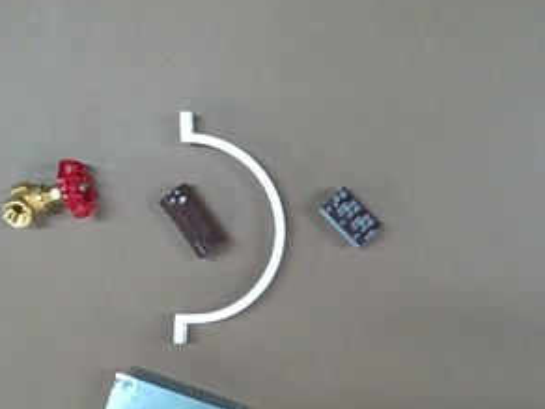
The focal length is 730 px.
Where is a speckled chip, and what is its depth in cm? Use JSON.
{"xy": [346, 213], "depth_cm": 60.7}
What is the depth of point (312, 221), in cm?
62.9
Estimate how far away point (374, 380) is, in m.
0.646
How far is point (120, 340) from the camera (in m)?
0.657
